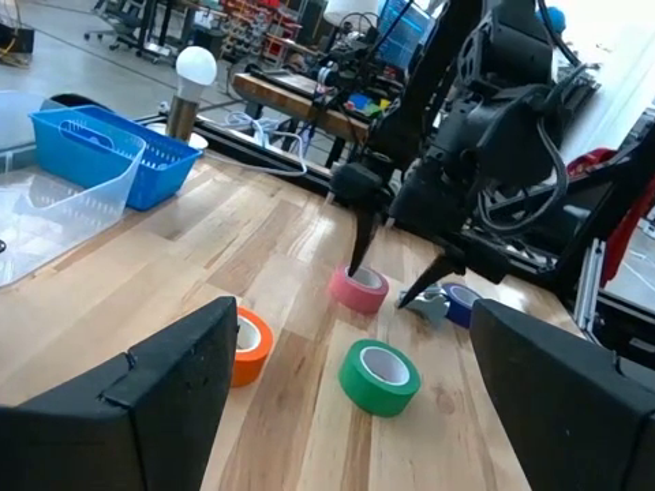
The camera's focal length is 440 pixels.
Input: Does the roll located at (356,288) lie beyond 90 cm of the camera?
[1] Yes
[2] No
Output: [2] No
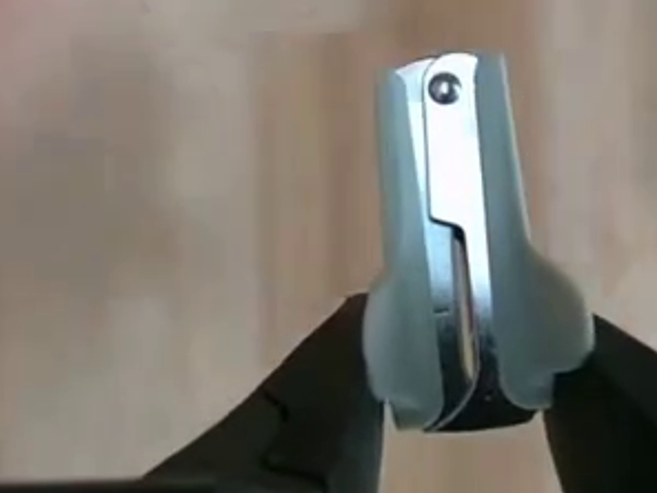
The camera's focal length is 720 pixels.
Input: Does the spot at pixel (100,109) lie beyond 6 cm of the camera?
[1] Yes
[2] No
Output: [1] Yes
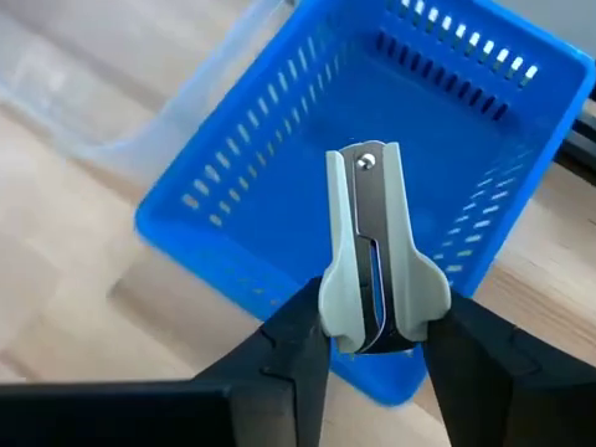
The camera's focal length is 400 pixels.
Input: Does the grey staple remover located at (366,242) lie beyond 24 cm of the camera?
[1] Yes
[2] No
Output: [2] No
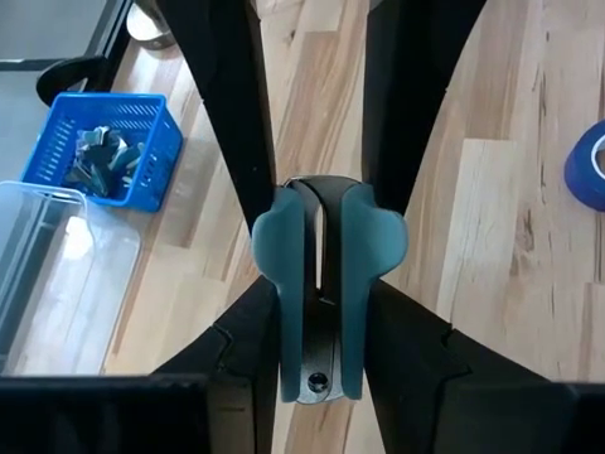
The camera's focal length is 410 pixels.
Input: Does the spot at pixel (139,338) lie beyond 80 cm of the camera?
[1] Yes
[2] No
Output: [2] No
